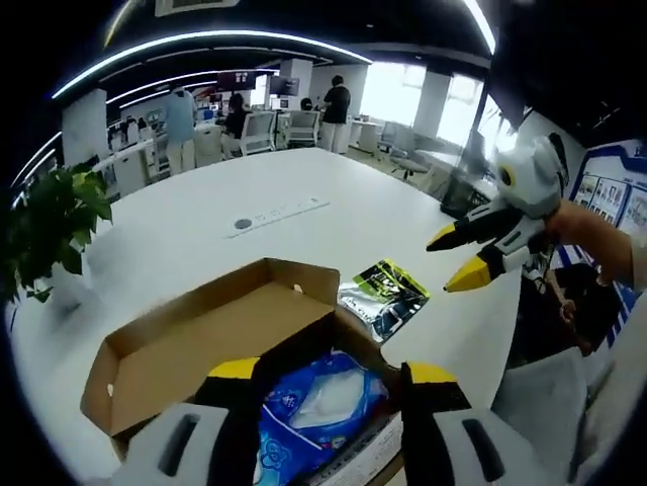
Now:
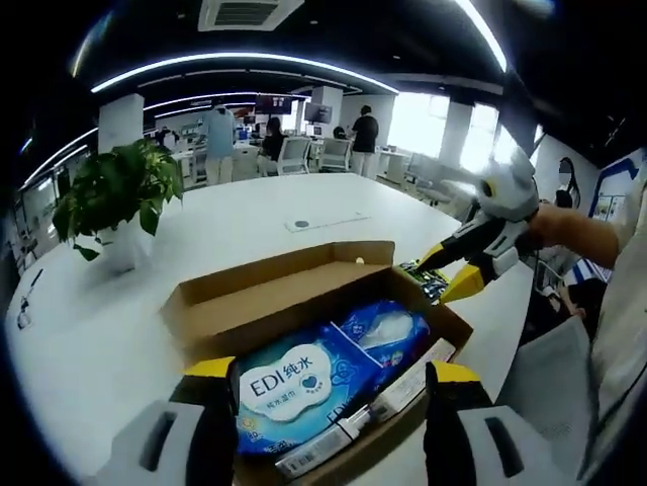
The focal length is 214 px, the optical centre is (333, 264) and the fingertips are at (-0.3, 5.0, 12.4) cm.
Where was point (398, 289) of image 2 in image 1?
[346, 339]
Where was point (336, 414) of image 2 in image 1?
out of view
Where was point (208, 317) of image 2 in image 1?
[131, 389]
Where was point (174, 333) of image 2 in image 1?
[96, 422]
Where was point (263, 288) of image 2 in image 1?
[194, 327]
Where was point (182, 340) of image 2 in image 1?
[106, 431]
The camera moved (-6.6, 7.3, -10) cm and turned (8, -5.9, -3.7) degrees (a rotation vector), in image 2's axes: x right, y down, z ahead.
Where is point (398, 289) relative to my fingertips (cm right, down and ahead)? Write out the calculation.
Same point in image 1: (346, 339)
Lens distortion: small
Without the rotation = (346, 339) rotated by (-8, 5.9, 3.7) degrees = (364, 377)
Disparity in y = 377 - 289 = 88 px
Pixels from centre = 377 - 264 = 113 px
Depth = (focal length * move down - pixels from centre * move ahead) / disparity = (214 * 7.3 - 113 * (-10)) / 88 = (1562.2 - (-1130)) / 88 = 2692.2 / 88 = 30.6 cm
Right of the camera ≈ 9.7 cm
Down from the camera ≈ 3.6 cm
Offset = (right, down, depth) - fingertips = (9.7, 3.6, 30.6) - (-0.3, 5.0, 12.4) = (10.0, -1.4, 18.2) cm
Between the fingers? no
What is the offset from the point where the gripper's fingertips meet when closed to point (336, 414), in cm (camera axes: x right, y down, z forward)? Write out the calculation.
Same point in image 1: out of view, so can't triangulate
Depth ≈ 17.5 cm
Right of the camera ≈ 0.2 cm
Down from the camera ≈ 14.9 cm
Offset = (right, down, depth) - fingertips = (0.2, 14.9, 17.5) - (-0.3, 5.0, 12.4) = (0.5, 9.9, 5.1) cm
Between the fingers? no
